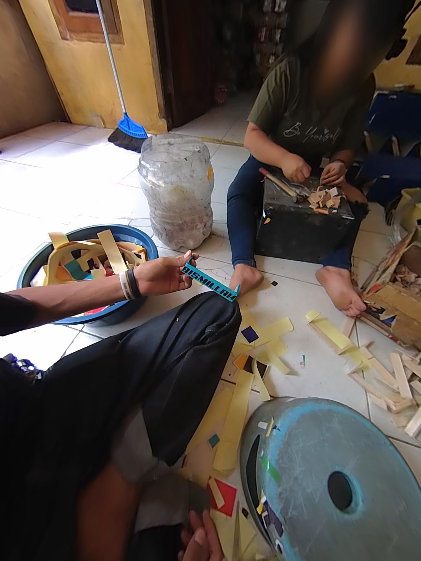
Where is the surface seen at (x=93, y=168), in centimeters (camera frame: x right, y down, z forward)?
(-77.6, -74.8, 127.0)

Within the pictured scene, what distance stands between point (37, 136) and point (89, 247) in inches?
60.57

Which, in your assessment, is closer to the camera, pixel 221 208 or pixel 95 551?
pixel 95 551

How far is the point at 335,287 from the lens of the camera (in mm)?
633

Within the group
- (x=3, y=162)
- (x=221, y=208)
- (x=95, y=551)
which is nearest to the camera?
(x=95, y=551)

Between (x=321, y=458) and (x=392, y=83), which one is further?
(x=392, y=83)

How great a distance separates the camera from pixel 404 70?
3.140 feet

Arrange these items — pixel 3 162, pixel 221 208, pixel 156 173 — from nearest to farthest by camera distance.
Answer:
pixel 156 173, pixel 221 208, pixel 3 162

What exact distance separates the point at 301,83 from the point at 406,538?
1.07 metres

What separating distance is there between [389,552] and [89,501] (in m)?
0.42

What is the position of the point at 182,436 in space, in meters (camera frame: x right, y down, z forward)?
(-0.052, 0.297, 0.364)

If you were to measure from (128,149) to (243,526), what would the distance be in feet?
6.06

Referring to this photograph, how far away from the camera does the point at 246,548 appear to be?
0.34m

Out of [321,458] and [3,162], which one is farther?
[3,162]

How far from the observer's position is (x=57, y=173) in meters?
1.23

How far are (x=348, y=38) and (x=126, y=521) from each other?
119.1 centimetres

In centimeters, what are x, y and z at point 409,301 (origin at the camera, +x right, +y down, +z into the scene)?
(48.4, 5.1, 46.4)

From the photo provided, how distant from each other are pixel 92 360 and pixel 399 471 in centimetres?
54.3

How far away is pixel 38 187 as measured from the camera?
3.880ft

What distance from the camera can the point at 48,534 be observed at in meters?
0.27

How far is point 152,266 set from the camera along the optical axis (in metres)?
0.38

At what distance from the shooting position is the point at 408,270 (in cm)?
55.2

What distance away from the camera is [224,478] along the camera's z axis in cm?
39.0
